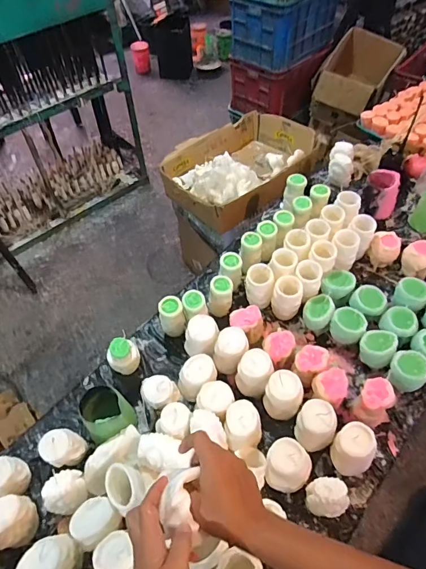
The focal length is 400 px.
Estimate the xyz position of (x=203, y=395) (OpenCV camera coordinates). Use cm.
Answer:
(-1.7, 20.3, 72.6)

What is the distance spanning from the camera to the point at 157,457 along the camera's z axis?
67.1 cm

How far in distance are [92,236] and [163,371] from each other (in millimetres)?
1292

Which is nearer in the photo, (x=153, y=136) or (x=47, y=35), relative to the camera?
(x=47, y=35)

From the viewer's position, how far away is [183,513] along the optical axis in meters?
0.464

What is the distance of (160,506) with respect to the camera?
1.563 ft

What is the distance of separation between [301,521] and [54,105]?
1.742 m

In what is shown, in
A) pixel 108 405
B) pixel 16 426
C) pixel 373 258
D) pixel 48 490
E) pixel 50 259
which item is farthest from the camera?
pixel 50 259

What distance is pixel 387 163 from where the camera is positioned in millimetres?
1075

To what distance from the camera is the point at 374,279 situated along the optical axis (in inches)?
38.68

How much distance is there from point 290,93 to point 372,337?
158.0 cm

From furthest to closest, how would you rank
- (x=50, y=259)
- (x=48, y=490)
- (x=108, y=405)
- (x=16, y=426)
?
(x=50, y=259) > (x=16, y=426) > (x=108, y=405) > (x=48, y=490)

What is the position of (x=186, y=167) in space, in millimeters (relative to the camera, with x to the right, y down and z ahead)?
(-89, -396, 1347)

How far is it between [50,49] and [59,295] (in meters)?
1.001

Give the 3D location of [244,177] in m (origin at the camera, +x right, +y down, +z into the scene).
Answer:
(0.100, -0.336, 1.244)

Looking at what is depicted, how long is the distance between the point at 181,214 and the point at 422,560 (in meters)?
1.407

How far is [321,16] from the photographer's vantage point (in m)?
1.781

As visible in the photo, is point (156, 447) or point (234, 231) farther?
point (234, 231)

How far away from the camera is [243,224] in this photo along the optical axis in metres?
1.413

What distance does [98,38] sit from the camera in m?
1.662

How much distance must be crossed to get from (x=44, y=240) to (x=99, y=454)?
60.18 inches

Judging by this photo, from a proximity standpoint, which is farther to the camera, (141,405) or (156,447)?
(141,405)

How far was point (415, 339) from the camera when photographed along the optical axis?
80.9cm
